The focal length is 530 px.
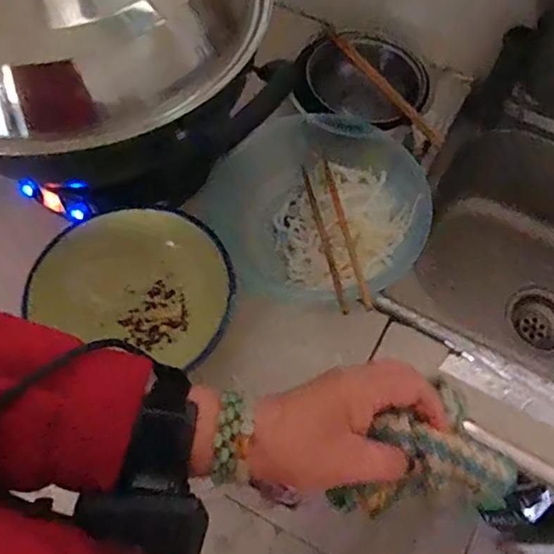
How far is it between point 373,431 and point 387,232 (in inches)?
12.07

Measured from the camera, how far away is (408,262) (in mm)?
532

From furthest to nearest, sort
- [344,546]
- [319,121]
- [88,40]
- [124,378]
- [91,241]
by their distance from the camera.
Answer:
[344,546] > [319,121] > [91,241] > [88,40] > [124,378]

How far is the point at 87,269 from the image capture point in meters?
0.55

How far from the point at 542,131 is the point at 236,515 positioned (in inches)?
37.64

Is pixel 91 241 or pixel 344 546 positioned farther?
pixel 344 546

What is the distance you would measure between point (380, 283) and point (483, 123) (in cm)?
31.4

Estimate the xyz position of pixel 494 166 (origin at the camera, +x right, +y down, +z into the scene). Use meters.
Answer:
(0.292, -0.148, 0.705)

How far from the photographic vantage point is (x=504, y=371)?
1.800ft

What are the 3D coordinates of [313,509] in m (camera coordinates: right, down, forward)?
(0.080, 0.509, 1.156)

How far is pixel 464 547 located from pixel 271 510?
16.70 inches

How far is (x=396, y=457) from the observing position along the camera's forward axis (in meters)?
0.31

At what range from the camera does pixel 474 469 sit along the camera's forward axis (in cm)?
31.6

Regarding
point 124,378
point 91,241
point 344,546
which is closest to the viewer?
point 124,378

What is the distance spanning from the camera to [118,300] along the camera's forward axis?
0.56 m

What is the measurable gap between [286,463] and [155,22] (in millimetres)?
343

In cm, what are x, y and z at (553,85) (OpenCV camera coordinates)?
(33.0, -22.8, 62.6)

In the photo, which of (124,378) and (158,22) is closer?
(124,378)

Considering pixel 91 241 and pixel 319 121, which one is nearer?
pixel 91 241

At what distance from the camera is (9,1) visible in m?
0.40

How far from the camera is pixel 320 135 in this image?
2.046 ft

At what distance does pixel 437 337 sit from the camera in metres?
0.57

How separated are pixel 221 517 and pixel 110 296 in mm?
772
